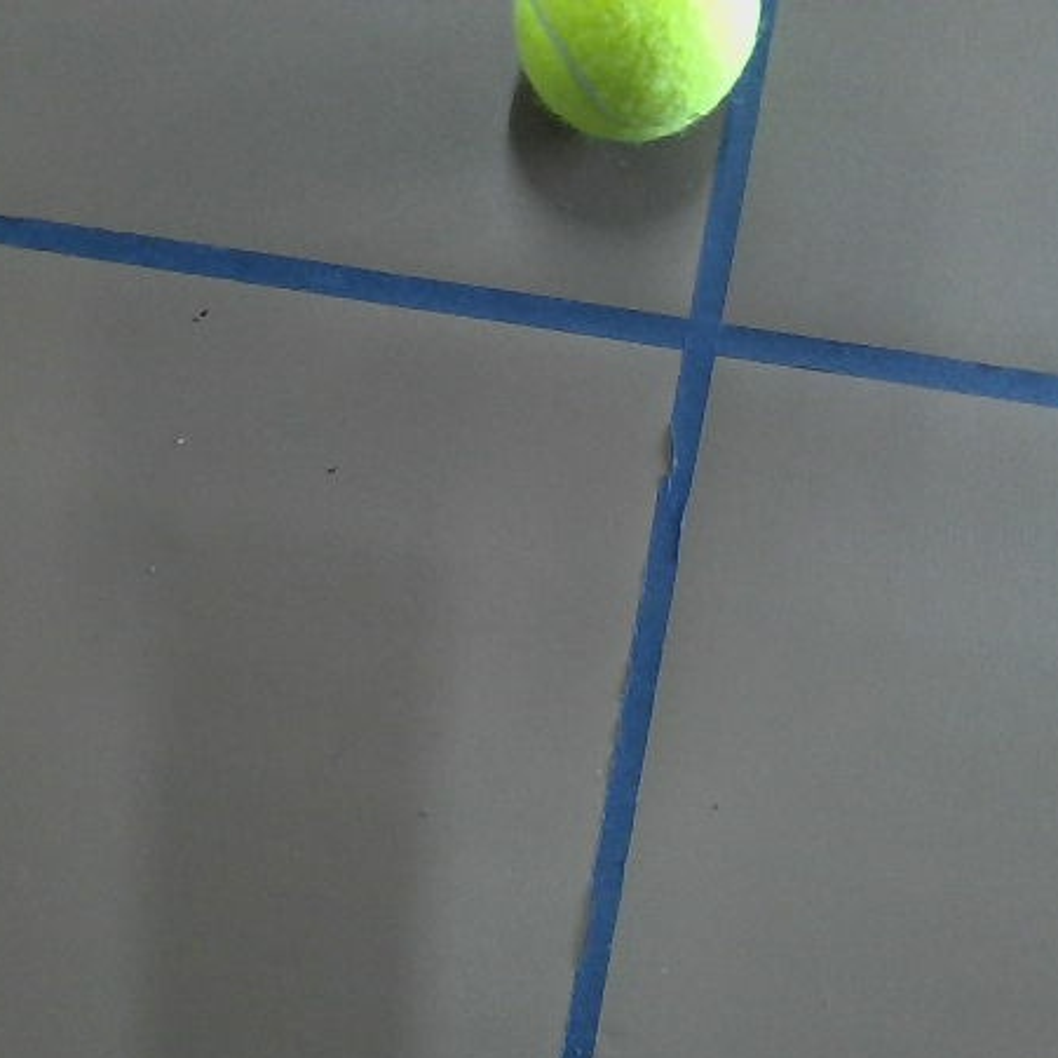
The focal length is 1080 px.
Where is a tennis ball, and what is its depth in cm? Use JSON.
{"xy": [620, 69], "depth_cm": 28.6}
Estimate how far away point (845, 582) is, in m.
0.34
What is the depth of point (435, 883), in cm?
35.6
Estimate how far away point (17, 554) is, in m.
0.36
